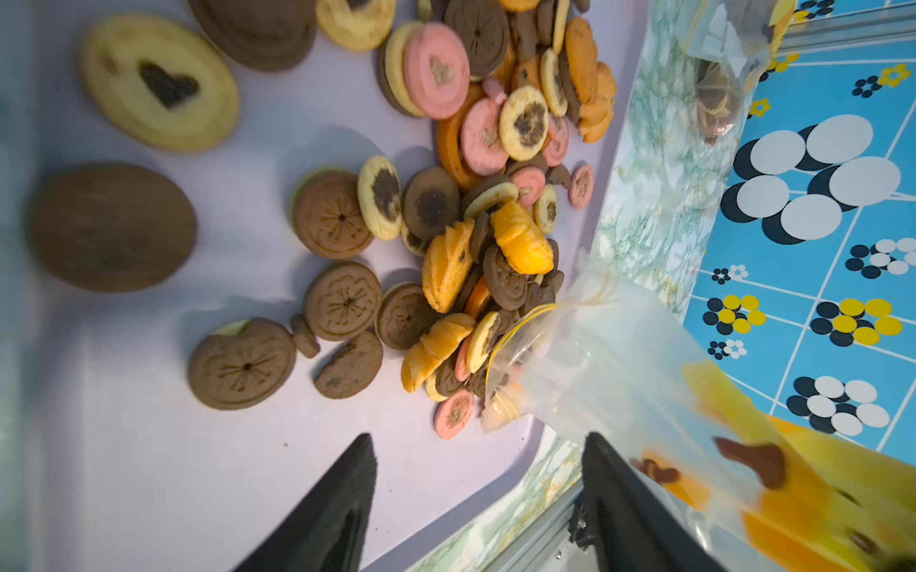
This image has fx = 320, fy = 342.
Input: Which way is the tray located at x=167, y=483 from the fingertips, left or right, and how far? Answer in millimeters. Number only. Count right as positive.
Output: -90
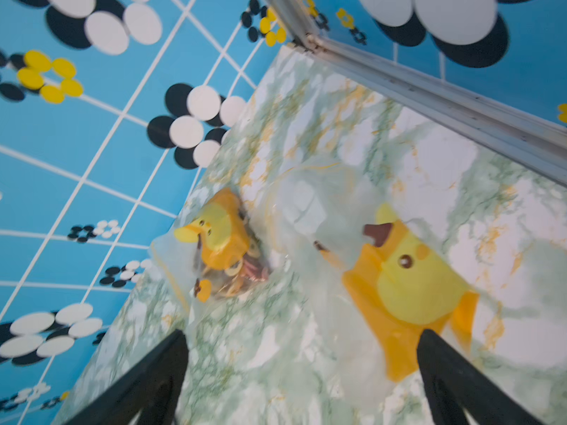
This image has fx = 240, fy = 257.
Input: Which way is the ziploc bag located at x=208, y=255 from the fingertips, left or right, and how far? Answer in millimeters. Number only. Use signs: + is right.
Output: -122
